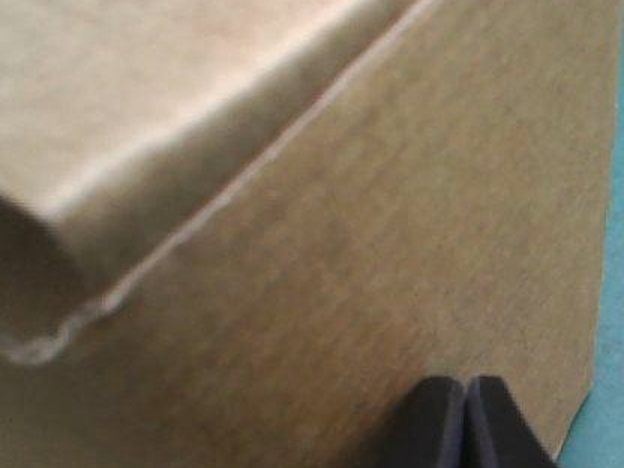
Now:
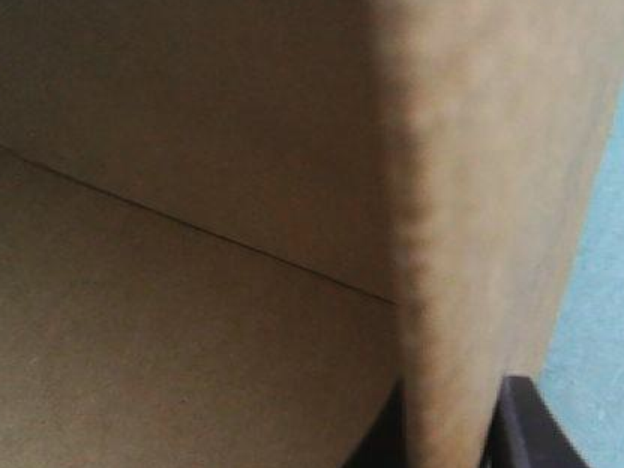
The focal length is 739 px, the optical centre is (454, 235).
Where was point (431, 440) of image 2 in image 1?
moved
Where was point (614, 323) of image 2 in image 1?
out of view
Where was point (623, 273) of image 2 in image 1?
out of view
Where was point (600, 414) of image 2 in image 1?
out of view
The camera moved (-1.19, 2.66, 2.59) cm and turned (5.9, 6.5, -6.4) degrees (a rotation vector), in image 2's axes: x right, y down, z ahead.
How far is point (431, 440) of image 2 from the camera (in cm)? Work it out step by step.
In image 1: it moved, so can't triangulate
Depth by eye ≈ 8.3 cm
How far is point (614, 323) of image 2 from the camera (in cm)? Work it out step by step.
In image 1: out of view, so can't triangulate
Depth by eye ≈ 24.0 cm
